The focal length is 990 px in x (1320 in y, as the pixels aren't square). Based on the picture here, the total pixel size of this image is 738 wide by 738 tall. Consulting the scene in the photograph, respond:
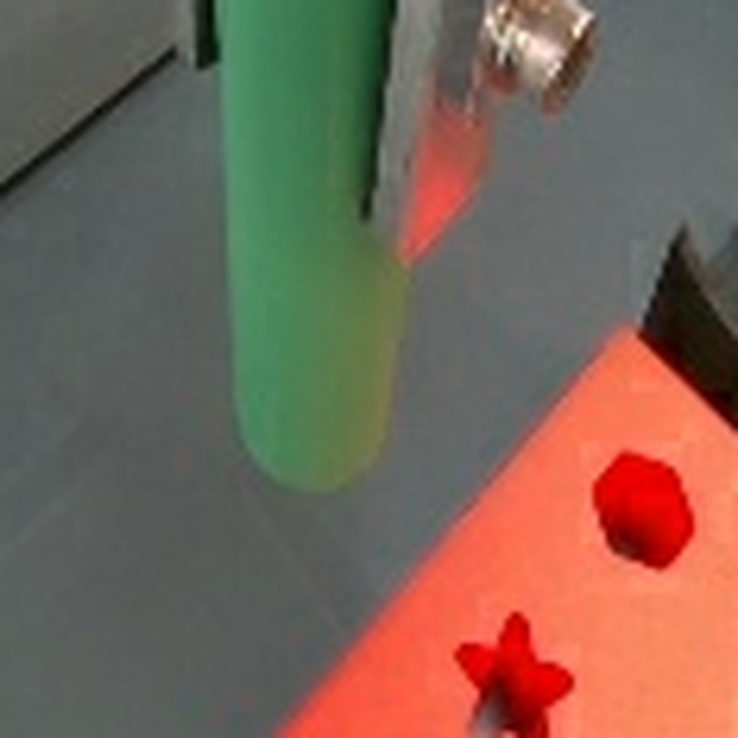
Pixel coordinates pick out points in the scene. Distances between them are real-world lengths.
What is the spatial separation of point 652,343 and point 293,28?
1.021ft

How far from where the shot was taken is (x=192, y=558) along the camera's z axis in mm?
395

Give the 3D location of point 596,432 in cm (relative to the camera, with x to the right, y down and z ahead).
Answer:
(8.1, 1.7, 36.9)

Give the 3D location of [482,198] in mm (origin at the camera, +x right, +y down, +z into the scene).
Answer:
(53, -61, 472)

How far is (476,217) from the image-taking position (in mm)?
468

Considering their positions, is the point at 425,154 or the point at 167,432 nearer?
the point at 425,154

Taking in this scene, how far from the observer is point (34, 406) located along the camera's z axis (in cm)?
41.8

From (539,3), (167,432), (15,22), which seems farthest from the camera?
(15,22)

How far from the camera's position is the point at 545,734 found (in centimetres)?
33.1

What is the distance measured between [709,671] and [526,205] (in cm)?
19.2

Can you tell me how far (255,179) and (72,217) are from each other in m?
0.339

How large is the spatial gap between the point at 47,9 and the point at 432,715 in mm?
305

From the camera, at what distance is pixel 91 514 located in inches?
15.75

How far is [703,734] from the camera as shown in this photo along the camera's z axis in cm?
32.8

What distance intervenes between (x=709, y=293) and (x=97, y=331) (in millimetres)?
253

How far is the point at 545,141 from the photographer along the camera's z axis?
1.601 ft

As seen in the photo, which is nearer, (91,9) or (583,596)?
(583,596)

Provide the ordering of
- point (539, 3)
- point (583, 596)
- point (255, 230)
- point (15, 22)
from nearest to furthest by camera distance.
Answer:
point (539, 3)
point (255, 230)
point (583, 596)
point (15, 22)

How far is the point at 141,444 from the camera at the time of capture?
0.413 metres

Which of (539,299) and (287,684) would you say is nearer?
(287,684)

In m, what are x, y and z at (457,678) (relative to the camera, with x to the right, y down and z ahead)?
(0.028, 0.075, 0.331)

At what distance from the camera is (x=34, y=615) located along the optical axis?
15.02 inches

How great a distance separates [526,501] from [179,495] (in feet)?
0.464
